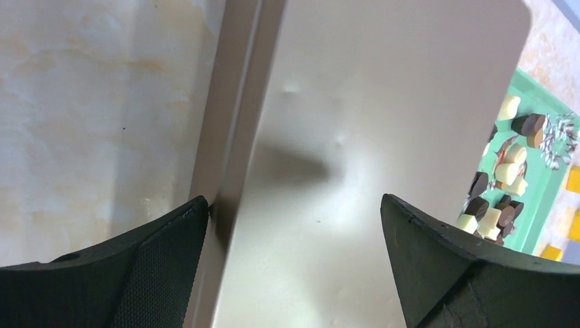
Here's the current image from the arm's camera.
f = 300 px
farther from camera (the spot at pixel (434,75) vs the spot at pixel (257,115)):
the spot at pixel (434,75)
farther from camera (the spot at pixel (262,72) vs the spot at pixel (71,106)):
the spot at pixel (71,106)
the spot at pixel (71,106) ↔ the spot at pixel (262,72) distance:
101 millimetres
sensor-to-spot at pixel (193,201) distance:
132 millimetres
